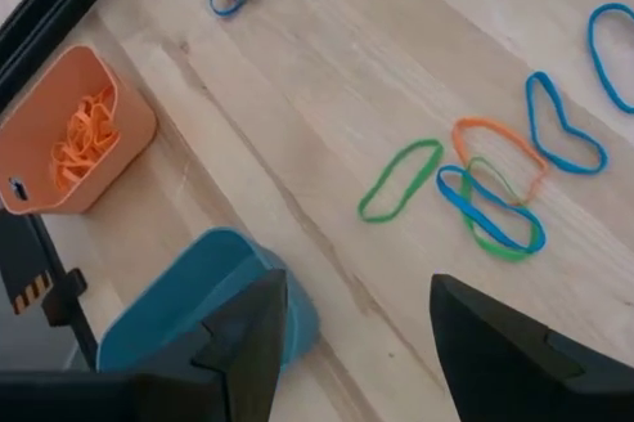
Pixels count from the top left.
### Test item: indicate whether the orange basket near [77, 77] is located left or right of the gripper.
left

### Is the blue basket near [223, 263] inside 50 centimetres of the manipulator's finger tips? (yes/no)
yes

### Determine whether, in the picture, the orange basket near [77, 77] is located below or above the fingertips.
above

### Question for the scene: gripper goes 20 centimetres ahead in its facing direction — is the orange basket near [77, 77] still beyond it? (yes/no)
yes

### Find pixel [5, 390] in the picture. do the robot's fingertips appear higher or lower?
higher

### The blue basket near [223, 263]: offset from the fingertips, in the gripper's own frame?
left 8.7 centimetres; down 9.0 centimetres; forward 19.0 centimetres

